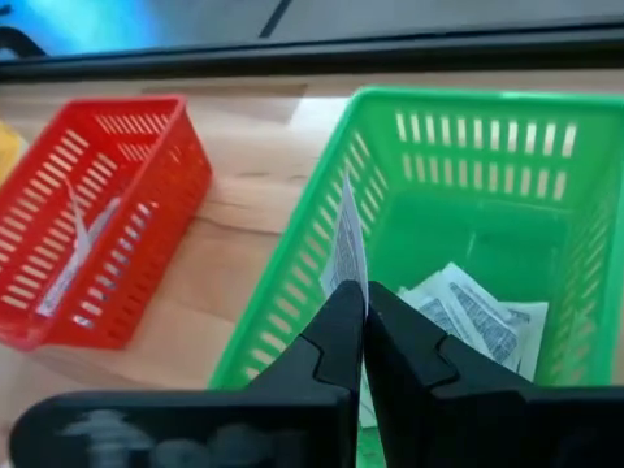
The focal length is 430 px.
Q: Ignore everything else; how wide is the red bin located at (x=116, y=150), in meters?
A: Just about 0.148 m.
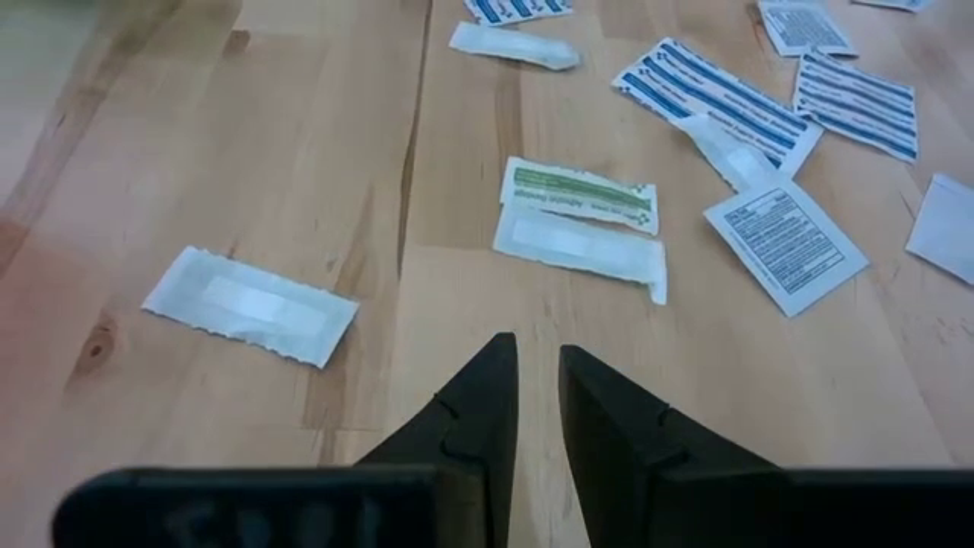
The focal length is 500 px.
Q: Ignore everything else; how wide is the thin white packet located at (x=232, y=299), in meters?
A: Just about 0.022 m.
